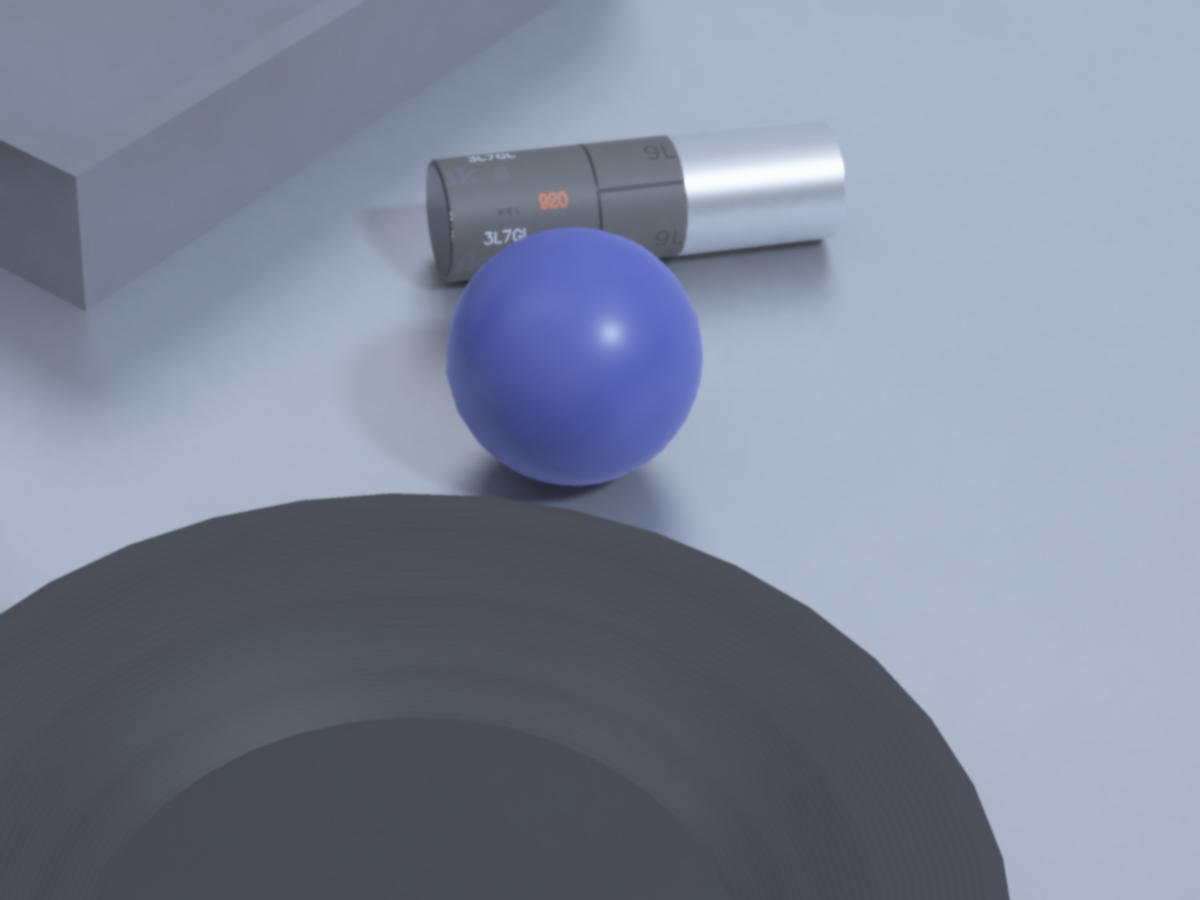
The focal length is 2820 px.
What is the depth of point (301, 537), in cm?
40.6
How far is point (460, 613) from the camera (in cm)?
40.2
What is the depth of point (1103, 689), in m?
0.414
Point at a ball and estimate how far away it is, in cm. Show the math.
Position in the image: (574, 356)
Opposite edges: (446, 356), (702, 356)
Size in pixels = 702 − 446 = 256 px
Actual size ≈ 3.9 cm
Distance = focal length × actual size ÷ size in pixels = 2820 × 3.9 ÷ 256 = 43.0 cm
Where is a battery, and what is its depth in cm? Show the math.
Position in the image: (642, 193)
Opposite edges: (428, 222), (844, 173)
Size in pixels = √((844 − 428)² + (222 − 173)²) = 419 px
Actual size ≈ 7.2 cm
Distance = focal length × actual size ÷ size in pixels = 2820 × 7.2 ÷ 419 = 48.5 cm
